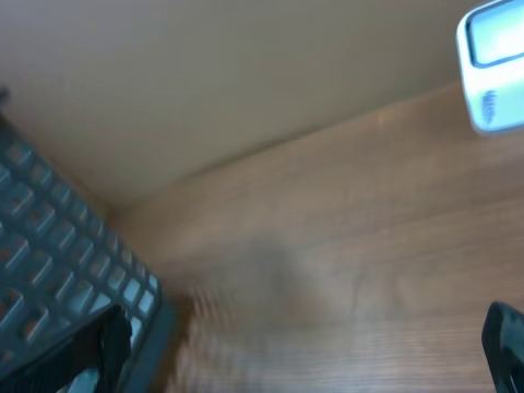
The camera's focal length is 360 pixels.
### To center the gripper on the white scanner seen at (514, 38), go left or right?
Going by the photo, right.

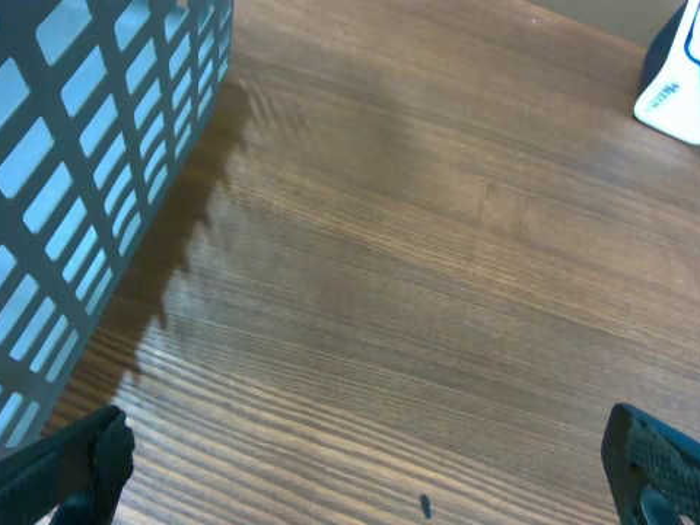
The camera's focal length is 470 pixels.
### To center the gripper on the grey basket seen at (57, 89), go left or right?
Going by the photo, left.

